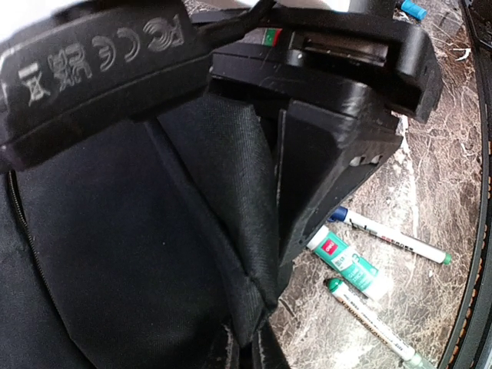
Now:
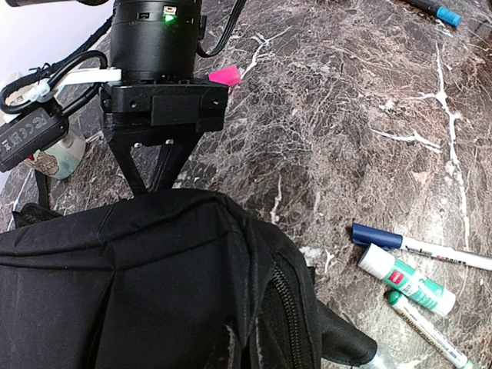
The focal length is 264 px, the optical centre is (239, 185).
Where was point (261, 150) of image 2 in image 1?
hidden
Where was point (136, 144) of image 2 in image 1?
moved
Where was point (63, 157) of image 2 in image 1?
hidden
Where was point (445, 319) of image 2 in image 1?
[390, 310]
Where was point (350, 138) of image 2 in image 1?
hidden
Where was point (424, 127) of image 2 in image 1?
hidden
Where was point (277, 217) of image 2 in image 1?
hidden
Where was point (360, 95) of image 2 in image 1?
hidden
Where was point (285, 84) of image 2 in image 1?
hidden
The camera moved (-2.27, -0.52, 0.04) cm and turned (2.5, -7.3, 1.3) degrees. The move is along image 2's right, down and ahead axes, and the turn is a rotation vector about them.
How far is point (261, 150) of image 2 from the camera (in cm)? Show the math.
Same point in image 1: hidden, so can't triangulate
Estimated depth ~ 23.9 cm
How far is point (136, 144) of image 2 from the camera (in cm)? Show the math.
Same point in image 1: it moved, so can't triangulate
Estimated depth ~ 15.3 cm
